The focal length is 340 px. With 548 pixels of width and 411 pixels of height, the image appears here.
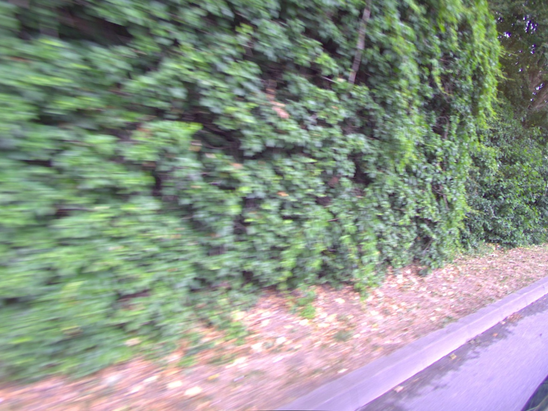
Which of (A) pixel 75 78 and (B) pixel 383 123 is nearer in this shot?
(A) pixel 75 78

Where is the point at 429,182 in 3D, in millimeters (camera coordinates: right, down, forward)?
(2367, -333, 5047)

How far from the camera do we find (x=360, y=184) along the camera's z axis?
13.9ft

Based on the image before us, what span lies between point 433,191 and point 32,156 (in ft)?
18.6

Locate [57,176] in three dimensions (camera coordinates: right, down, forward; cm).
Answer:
(-139, -18, 225)

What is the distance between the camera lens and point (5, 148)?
79.4 inches

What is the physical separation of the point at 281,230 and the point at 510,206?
788 cm

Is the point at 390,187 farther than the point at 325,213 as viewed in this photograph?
Yes

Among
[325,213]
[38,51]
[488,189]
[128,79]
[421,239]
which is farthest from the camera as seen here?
[488,189]

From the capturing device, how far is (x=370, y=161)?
4.12 metres

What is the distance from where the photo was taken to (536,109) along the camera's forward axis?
11593 millimetres

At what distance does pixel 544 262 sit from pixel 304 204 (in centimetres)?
662

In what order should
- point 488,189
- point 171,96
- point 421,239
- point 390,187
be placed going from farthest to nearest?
1. point 488,189
2. point 421,239
3. point 390,187
4. point 171,96

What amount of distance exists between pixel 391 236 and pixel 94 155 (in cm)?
385

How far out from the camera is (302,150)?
11.2 ft

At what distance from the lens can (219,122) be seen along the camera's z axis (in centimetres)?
267

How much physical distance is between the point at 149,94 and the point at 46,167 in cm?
77

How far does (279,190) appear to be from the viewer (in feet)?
10.8

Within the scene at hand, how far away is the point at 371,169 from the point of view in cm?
394

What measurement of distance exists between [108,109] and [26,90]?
48 cm

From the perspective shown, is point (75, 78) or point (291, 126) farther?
point (291, 126)

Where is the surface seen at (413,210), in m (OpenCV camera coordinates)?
(2.25, 0.08, 5.38)

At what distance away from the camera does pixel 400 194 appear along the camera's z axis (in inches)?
193
